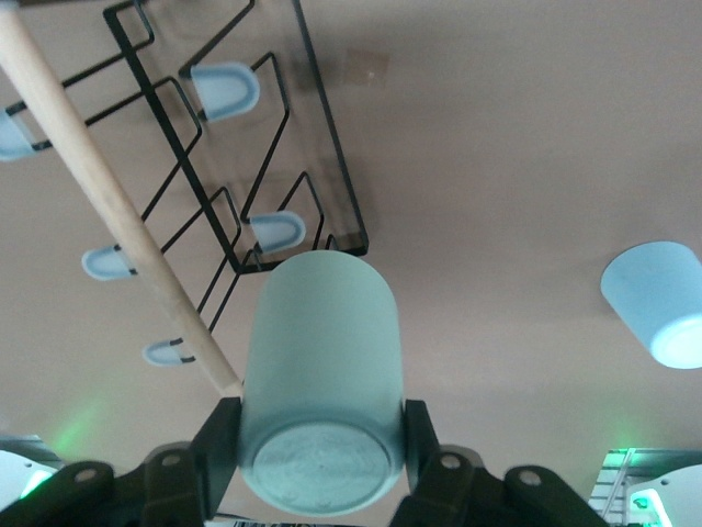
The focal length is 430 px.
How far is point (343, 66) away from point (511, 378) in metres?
0.366

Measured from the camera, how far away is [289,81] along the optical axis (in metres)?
0.307

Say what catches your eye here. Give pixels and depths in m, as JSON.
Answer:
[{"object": "mint-green cup", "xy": [318, 351], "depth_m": 0.148}, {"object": "light blue cup", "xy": [659, 303], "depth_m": 0.314}]

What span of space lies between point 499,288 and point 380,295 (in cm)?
24.8

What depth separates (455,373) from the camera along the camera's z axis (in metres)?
0.475

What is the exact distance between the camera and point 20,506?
3.79 inches

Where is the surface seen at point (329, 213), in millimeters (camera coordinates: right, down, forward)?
(-21, -45, 369)

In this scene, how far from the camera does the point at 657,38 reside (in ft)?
0.885

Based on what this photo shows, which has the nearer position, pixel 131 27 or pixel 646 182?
pixel 131 27

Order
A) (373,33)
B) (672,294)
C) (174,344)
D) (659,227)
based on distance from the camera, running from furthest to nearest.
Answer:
1. (659,227)
2. (672,294)
3. (373,33)
4. (174,344)

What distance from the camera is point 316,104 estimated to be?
1.034 feet

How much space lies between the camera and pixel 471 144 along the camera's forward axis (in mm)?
322

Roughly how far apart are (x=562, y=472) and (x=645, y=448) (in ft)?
0.355

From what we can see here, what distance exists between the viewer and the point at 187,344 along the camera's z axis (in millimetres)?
224

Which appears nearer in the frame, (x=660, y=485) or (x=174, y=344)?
(x=174, y=344)

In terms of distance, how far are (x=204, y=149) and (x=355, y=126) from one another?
0.126 meters

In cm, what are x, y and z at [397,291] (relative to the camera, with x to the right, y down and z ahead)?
(4.3, 2.6, 41.3)

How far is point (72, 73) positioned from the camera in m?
0.318
